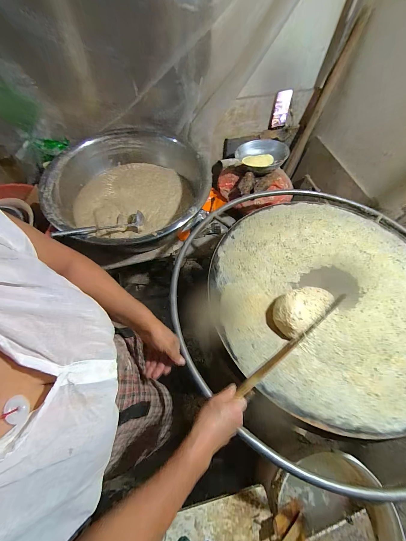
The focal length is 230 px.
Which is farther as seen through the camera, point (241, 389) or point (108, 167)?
point (108, 167)

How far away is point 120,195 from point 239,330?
30.39 inches

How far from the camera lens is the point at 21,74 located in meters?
0.85

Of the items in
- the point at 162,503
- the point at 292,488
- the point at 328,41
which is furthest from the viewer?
the point at 328,41

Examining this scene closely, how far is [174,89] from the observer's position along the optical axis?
104.0cm

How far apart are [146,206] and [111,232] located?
19.1 centimetres

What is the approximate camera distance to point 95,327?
30.6cm

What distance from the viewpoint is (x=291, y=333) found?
518 mm

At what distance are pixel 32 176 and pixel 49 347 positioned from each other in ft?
3.48

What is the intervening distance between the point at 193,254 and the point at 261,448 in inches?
25.29

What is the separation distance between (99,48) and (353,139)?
1.07 meters

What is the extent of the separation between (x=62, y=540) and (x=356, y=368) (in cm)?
56.1

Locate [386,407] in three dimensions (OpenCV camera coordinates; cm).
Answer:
(37.9, 28.6, 46.9)

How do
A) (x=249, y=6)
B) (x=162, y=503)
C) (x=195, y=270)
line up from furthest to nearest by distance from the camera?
1. (x=195, y=270)
2. (x=249, y=6)
3. (x=162, y=503)

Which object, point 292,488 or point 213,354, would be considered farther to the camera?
point 213,354

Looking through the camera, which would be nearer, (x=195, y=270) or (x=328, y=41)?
(x=328, y=41)

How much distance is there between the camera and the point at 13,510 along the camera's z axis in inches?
7.19

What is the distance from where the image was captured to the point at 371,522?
22.65 inches

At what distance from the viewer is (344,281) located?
2.015 feet

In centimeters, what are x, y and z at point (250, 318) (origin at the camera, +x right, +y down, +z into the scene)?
(11.6, 12.0, 56.5)

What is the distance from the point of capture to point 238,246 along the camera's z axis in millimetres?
676

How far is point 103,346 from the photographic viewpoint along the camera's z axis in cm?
31.3

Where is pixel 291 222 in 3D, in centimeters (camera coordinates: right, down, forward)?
(27.8, -14.8, 72.6)
